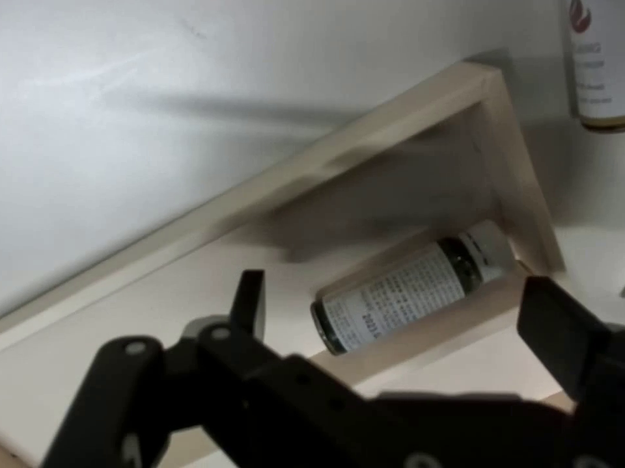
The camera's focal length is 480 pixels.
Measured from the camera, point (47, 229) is 17.7 centimeters away.
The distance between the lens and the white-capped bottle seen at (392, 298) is 18.1 centimeters.
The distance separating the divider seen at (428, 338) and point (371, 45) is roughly 11.5 centimeters.
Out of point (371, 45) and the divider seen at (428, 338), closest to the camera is point (371, 45).
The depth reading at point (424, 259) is 18.3 centimeters.
